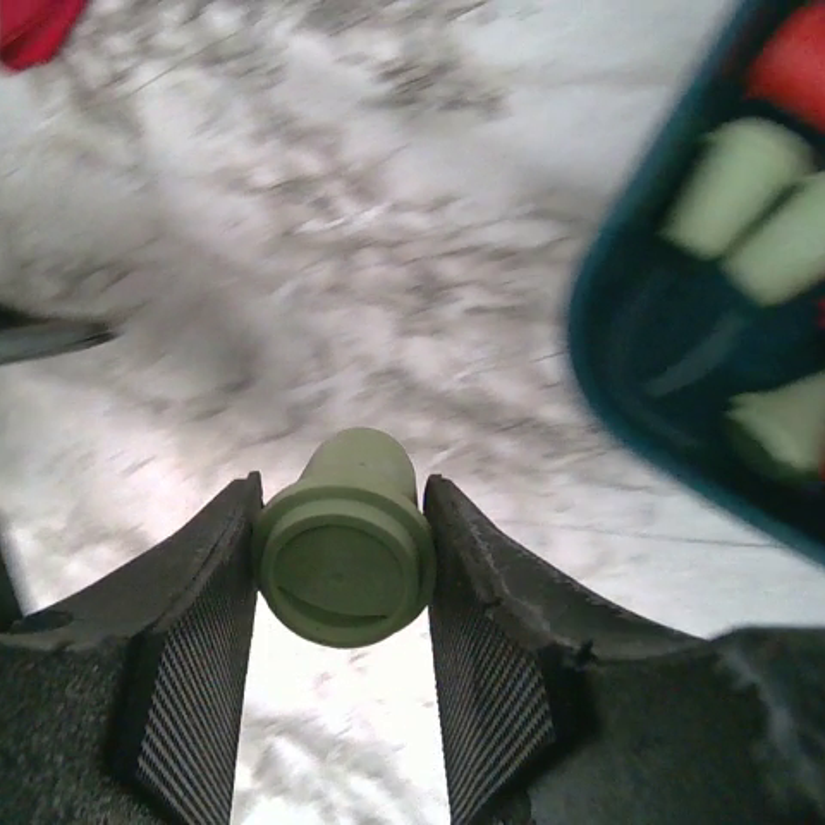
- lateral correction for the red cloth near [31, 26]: left
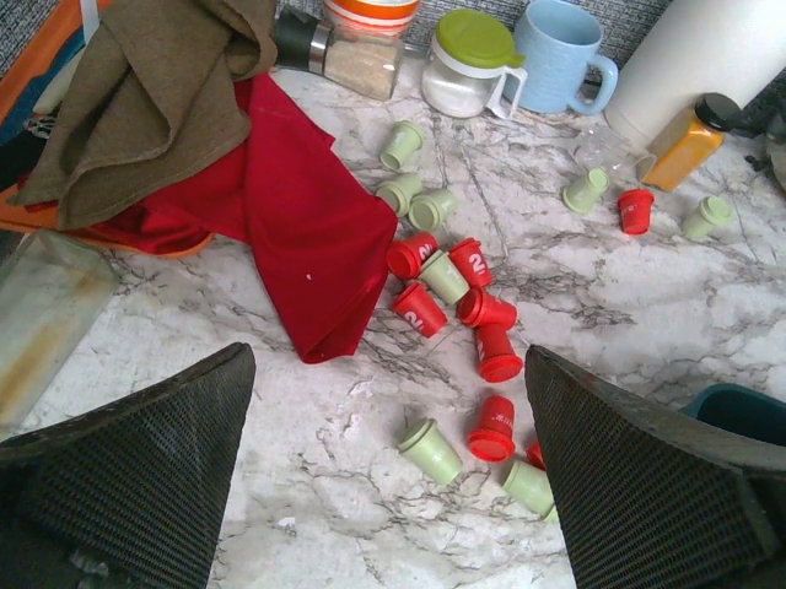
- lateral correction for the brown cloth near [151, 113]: left
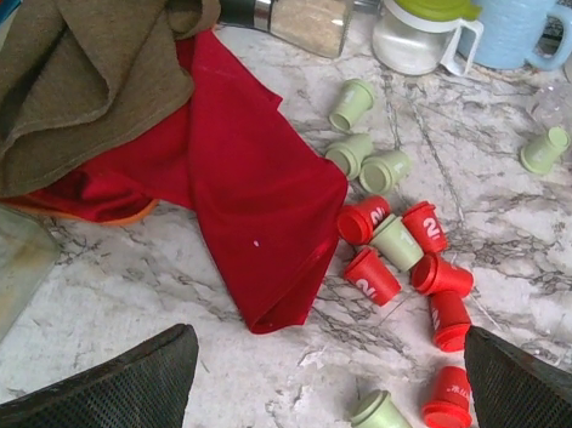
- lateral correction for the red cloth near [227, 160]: left
